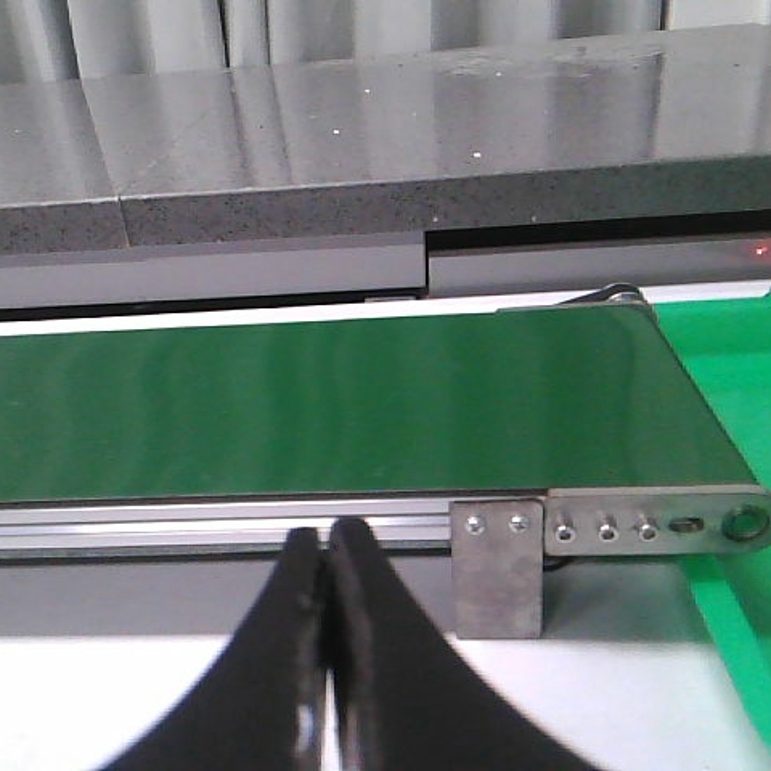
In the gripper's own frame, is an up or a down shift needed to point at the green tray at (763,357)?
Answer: To aim directly at the green tray at (763,357), the end effector must shift, in its own frame, down.
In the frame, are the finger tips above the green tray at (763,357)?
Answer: No.
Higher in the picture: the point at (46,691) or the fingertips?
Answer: In the picture, the fingertips appear higher than the point at (46,691).
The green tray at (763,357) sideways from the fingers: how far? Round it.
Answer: 26 cm to the right to line up with the green tray at (763,357).
